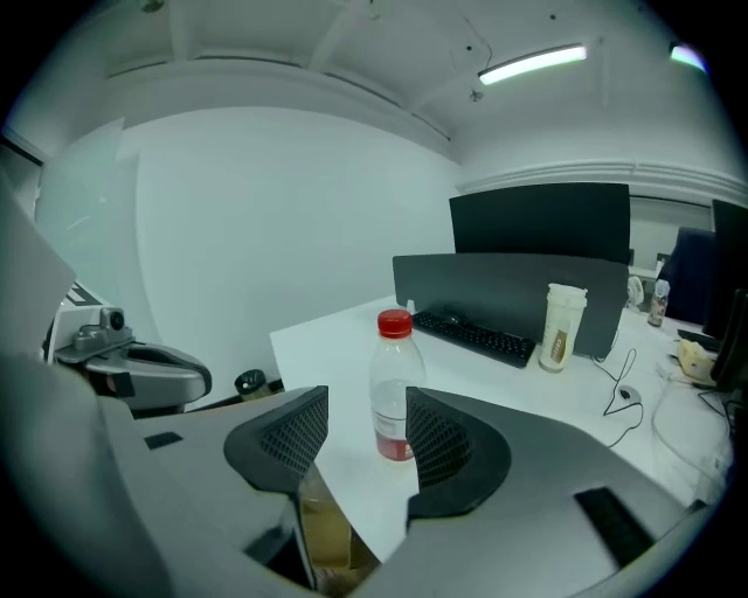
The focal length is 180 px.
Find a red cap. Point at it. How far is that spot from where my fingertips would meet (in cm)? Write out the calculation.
Where the fingertips would meet: at (361, 383), depth ≈ 10.7 cm
Red cap: at (395, 322), depth ≈ 15.6 cm
Ahead = object depth - fingertip depth = 15.6 - 10.7 = 4.9 cm
Right of the fingertips ≈ 2.8 cm
Down from the fingertips ≈ -3.3 cm
Distance = √(ahead² + right² + down²) = √(4.9² + 2.8² + (-3.3)²) = 6.5 cm
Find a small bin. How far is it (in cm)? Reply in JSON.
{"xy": [250, 384], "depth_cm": 107.0}
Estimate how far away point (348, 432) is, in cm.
26.9
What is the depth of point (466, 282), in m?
0.537
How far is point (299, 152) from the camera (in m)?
1.176
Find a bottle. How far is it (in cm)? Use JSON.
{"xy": [399, 368], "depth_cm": 15.5}
